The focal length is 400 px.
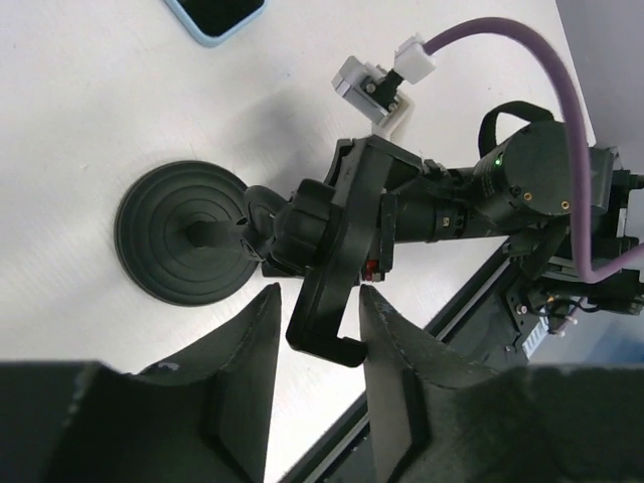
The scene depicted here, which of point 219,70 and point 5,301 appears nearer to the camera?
point 5,301

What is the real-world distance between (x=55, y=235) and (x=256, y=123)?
174mm

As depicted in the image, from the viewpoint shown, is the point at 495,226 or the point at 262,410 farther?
the point at 495,226

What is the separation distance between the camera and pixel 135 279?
283 millimetres

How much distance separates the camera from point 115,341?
0.932 ft

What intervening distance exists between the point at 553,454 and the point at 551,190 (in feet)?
0.737

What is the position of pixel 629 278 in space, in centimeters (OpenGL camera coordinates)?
(33.8, -3.4, -43.3)

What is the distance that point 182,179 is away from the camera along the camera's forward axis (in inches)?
11.82

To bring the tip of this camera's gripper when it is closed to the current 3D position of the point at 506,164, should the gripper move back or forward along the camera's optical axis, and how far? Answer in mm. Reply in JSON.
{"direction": "forward", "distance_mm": 72}

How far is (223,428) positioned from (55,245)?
0.260 m

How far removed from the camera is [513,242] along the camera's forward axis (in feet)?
1.021

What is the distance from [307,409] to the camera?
1.214 feet

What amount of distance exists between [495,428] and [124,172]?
304mm

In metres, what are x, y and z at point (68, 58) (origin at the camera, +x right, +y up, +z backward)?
(-0.175, 0.129, -0.267)

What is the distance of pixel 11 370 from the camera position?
0.034 meters

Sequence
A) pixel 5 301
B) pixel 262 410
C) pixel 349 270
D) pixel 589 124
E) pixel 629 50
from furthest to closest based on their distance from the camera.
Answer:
pixel 589 124
pixel 629 50
pixel 5 301
pixel 349 270
pixel 262 410

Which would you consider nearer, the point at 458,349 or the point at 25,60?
the point at 25,60

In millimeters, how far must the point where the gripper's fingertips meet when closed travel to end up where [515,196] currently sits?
138

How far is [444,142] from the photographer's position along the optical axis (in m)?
0.459

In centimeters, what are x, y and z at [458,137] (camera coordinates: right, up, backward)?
(16.1, 13.2, -47.2)

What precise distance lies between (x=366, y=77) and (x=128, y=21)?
0.607 ft

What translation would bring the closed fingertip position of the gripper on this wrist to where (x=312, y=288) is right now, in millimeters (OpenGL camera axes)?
(-3, 1, -6)

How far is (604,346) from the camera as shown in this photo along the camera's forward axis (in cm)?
67.3

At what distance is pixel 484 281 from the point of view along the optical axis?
506 mm

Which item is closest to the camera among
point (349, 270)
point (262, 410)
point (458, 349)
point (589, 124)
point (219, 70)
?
point (262, 410)

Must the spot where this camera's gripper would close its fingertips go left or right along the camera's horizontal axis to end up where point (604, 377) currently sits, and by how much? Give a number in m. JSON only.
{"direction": "right", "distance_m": 0.026}
